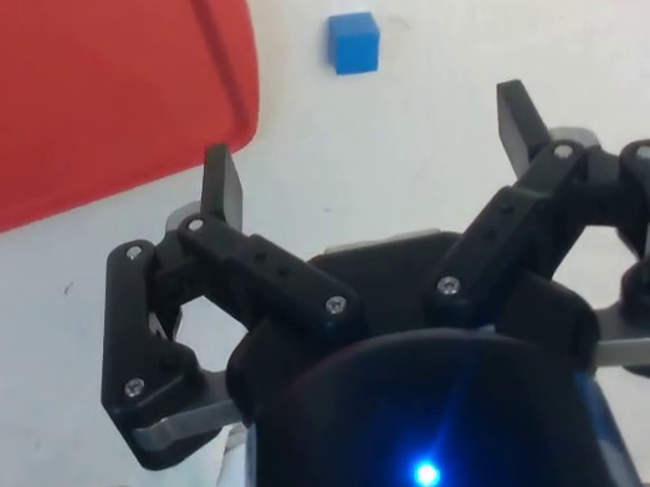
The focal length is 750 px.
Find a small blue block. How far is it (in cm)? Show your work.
Position in the image: (353, 50)
Edges: (354, 14), (354, 73)
Size in the image = 73 - 14 = 59 px
Real size ~ 3.9 cm
Depth = focal length * real size / size in the image = 750 * 3.9 / 59 = 49.6 cm
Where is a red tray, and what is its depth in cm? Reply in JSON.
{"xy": [49, 66], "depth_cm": 51.4}
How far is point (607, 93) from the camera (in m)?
0.562
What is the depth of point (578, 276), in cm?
67.6
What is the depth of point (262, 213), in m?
0.607
